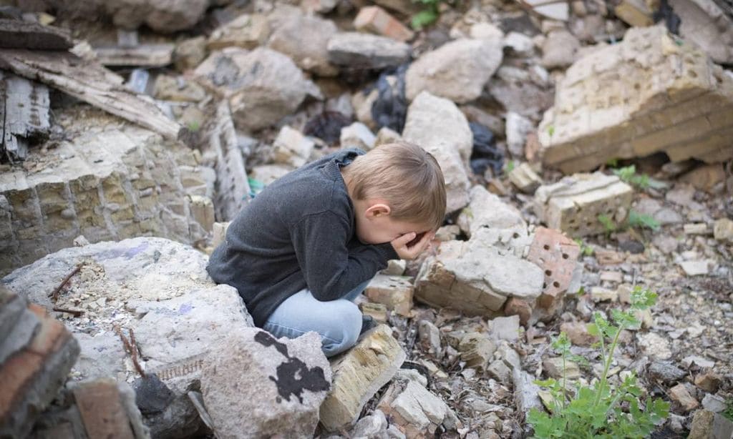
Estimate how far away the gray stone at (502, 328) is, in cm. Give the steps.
Edges: (488, 328), (521, 328)
Physical span ≈ 19.7 cm
Span in the image = 521 - 488 = 33 px
Focal length ≈ 550 px
Distance = focal length · physical span / span in the image = 550 · 19.7 / 33 = 328.3 cm
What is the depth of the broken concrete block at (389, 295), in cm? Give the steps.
Edges: (363, 294), (413, 294)
Physical span ≈ 30.8 cm
Span in the image = 413 - 363 = 50 px
Distance = focal length · physical span / span in the image = 550 · 30.8 / 50 = 338.8 cm
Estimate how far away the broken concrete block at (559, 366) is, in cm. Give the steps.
Edges: (543, 368), (580, 369)
Physical span ≈ 20.6 cm
Span in the image = √((580 - 543)² + (369 - 368)²) = 37 px
Distance = focal length · physical span / span in the image = 550 · 20.6 / 37 = 306.2 cm
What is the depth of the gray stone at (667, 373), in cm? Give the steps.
Edges: (648, 365), (682, 379)
Physical span ≈ 20.3 cm
Span in the image = √((682 - 648)² + (379 - 365)²) = 37 px
Distance = focal length · physical span / span in the image = 550 · 20.3 / 37 = 301.8 cm
